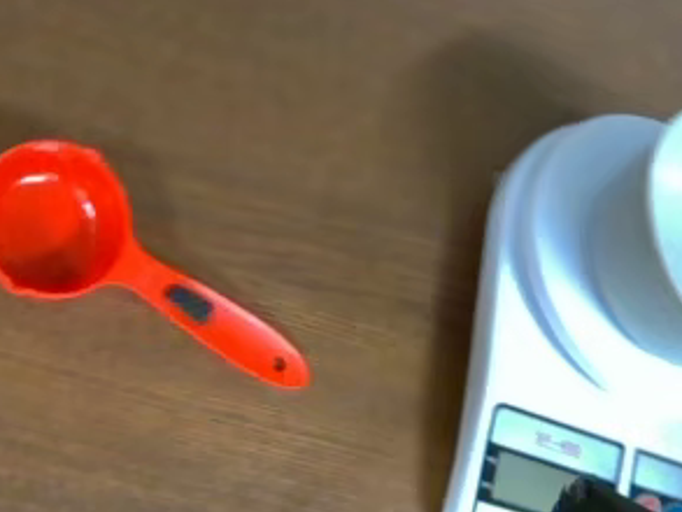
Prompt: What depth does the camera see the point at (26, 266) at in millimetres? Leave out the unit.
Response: 277

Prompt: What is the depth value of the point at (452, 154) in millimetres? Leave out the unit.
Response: 390

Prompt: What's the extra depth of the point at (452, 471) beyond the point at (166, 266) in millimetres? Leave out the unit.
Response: 56

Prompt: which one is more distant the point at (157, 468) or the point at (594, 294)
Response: point at (594, 294)

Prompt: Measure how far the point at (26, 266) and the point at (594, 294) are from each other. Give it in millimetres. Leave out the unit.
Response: 239

